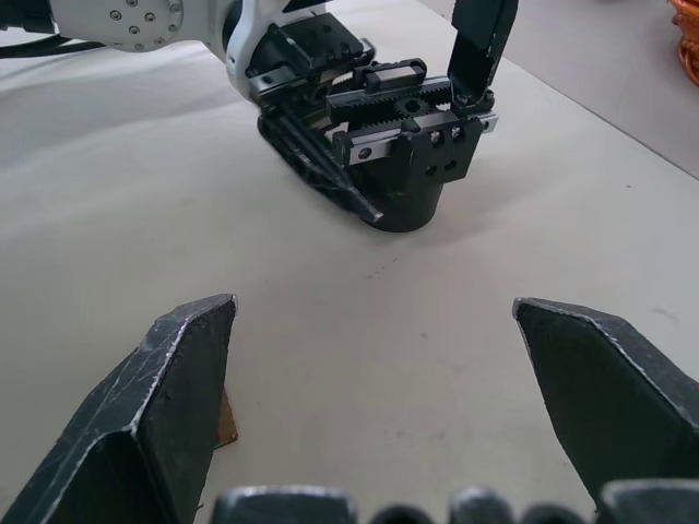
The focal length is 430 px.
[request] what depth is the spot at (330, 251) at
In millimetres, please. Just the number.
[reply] 209
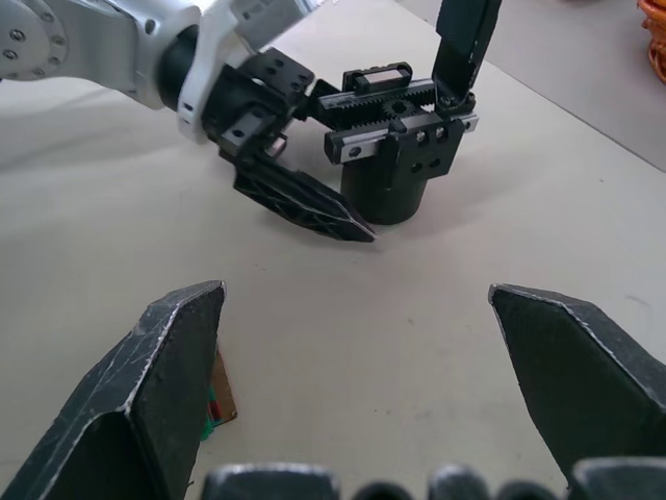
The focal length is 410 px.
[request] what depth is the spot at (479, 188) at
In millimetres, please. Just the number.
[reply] 250
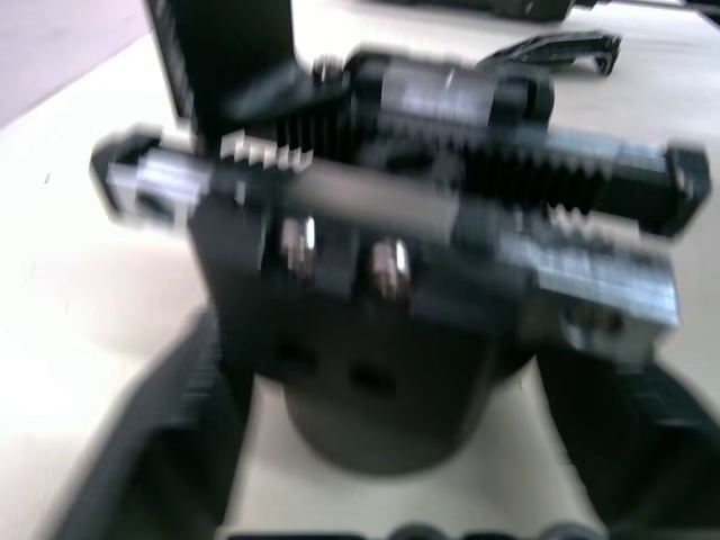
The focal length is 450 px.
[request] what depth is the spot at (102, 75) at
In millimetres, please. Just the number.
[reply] 253
